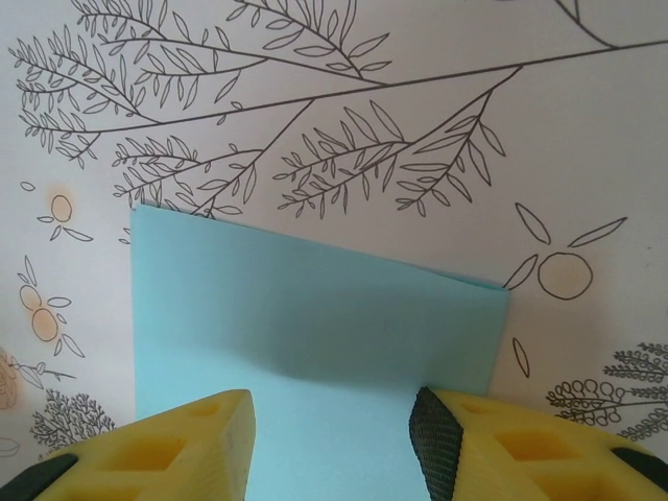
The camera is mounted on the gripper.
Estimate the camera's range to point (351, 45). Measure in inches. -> 3.2 in.
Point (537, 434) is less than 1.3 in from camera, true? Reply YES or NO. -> NO.
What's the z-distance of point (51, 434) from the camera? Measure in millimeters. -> 145 mm.
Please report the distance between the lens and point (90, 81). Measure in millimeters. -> 106 mm.
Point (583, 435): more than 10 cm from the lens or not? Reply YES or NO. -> NO.
